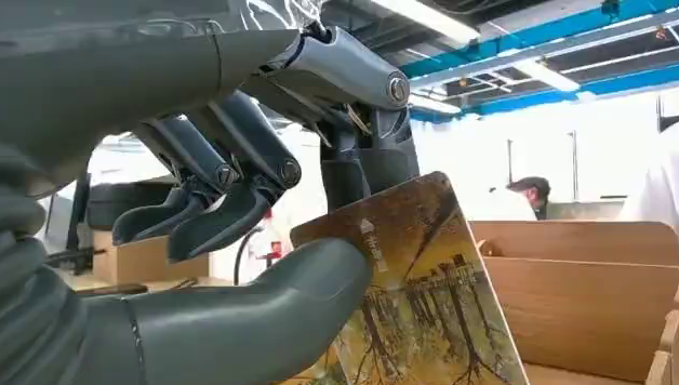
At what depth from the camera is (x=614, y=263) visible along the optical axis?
196 mm

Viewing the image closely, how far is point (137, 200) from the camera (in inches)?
42.31

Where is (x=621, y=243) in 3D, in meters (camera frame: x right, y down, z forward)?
(0.135, 0.025, 0.212)

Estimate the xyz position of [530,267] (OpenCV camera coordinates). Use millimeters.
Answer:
(95, 38, 225)

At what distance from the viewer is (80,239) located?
1212 millimetres

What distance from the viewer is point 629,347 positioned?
0.19 metres

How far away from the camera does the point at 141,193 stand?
1.07 metres

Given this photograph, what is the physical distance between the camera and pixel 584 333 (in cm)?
20.6

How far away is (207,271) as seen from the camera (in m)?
1.11

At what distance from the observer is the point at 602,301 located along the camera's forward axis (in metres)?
0.20

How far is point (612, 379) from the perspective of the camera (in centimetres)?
19.8

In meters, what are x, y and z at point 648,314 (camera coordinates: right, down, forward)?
(0.131, 0.052, 0.186)
